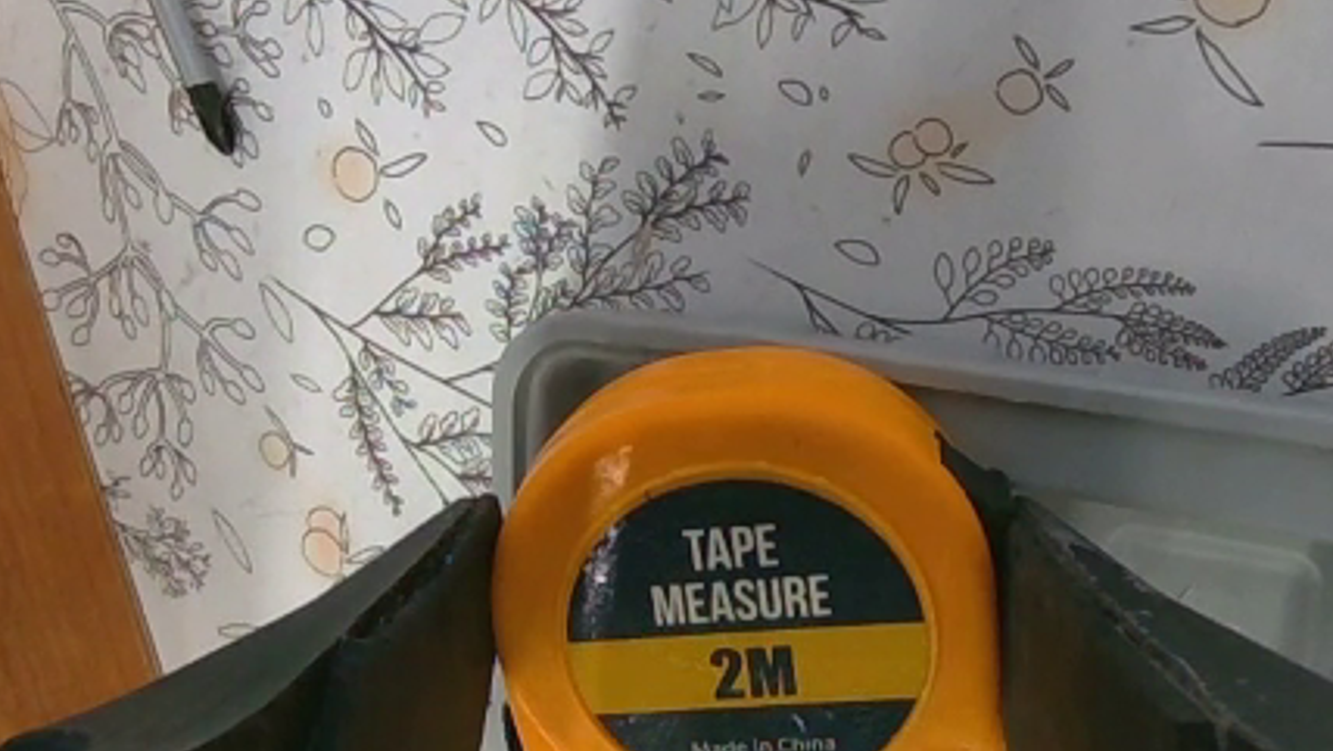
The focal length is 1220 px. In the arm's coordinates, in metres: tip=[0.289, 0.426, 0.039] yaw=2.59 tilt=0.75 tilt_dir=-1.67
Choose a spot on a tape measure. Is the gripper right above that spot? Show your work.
Tape measure: at (745, 584)
Spot straight below the gripper: (746, 530)
Error right in the picture ≈ 0.006 m
Error up in the picture ≈ -0.001 m
Picture right, in the arm's axes = (cos(yaw), sin(yaw)) = (cos(2.59), sin(2.59)) = (-0.852, 0.524)
Picture up, in the arm's axes = (-sin(yaw), cos(yaw)) = (-0.524, -0.852)
Move = error right * picture right + error up * picture up = 0.006 * (-0.852, 0.524) + (-0.001) * (-0.524, -0.852) = (-0.005, 0.004) m
Goal = tip + move = (0.289, 0.426) + (-0.005, 0.004) = (0.284, 0.430) m
Length of the move = sqrt((-0.005)^2 + 0.004^2) = 0.006 m
Lined up (within 0.02 m)? 0.006 < 0.02, so yes
